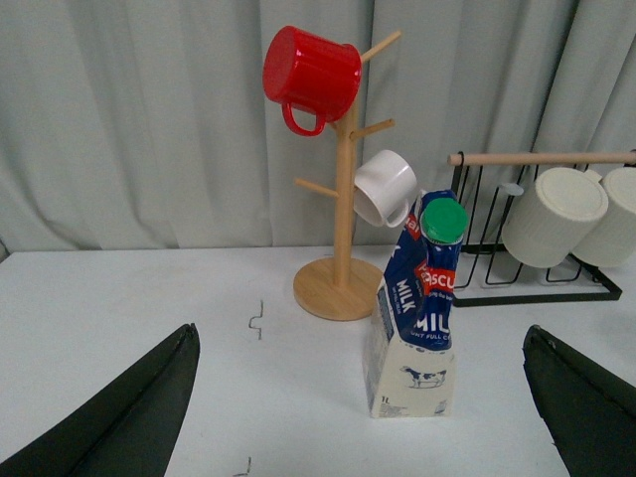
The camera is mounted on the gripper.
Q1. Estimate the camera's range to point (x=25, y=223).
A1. Maybe 56.5 centimeters.

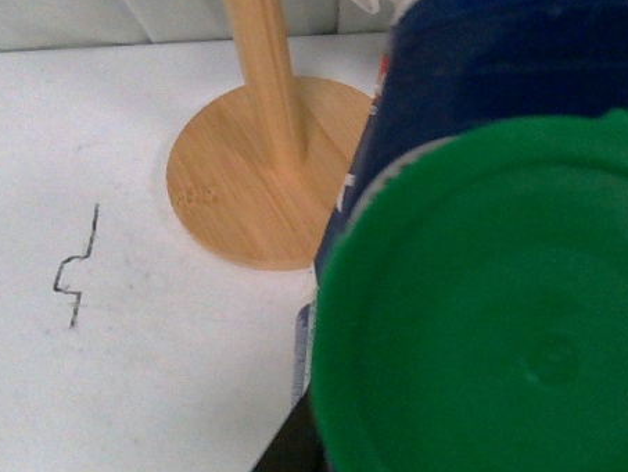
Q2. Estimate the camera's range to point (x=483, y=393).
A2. Maybe 5.9 centimeters.

